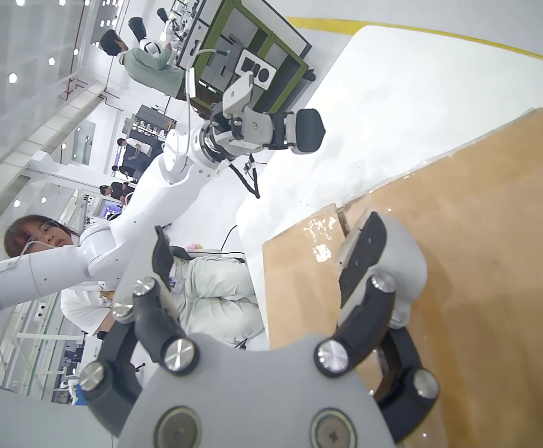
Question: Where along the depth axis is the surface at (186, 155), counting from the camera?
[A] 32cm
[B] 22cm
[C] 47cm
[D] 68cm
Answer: A

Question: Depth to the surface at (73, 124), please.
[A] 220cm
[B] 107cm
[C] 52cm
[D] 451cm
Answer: D

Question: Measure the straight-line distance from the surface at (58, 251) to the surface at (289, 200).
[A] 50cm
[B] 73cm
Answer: A

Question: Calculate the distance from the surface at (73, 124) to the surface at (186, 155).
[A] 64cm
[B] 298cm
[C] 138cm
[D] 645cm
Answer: D

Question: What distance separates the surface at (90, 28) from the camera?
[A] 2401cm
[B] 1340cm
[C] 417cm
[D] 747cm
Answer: C

